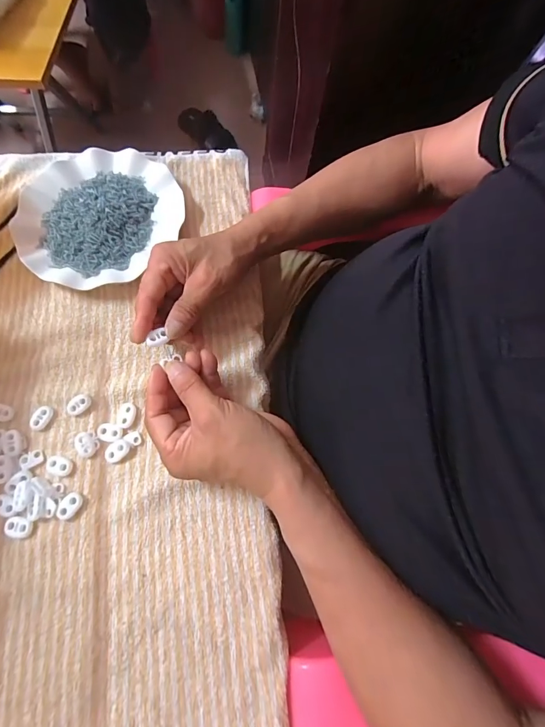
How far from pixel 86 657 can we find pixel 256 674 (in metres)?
0.125

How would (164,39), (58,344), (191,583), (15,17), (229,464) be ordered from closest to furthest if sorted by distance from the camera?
(229,464) → (191,583) → (58,344) → (15,17) → (164,39)

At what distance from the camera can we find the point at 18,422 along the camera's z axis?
1.120 ft

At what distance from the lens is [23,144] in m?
1.070

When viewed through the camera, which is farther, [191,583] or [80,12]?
[80,12]

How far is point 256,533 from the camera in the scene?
0.338m

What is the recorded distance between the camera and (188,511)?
33.7 cm

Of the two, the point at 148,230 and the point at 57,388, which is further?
the point at 148,230

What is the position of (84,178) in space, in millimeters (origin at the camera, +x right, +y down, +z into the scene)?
(-224, -221, 402)

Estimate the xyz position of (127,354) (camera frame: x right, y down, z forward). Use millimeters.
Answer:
(-145, -12, 368)

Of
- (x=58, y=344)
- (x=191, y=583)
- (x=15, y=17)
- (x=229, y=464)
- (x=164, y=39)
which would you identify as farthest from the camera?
(x=164, y=39)

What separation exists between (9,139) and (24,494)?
1272mm

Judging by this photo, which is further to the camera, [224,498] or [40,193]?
[40,193]

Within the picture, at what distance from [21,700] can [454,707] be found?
28.8 centimetres

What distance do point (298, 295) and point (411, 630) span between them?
12.05 inches

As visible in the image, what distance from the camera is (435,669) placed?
10.85 inches

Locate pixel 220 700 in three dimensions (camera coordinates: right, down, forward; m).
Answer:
(-0.040, 0.233, 0.310)

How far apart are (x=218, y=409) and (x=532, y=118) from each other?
320 millimetres

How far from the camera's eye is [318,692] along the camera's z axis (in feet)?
1.039

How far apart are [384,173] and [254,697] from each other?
454 millimetres

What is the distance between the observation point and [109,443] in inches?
13.39

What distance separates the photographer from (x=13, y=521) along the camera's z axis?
317 millimetres

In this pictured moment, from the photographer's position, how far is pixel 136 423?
35.1cm
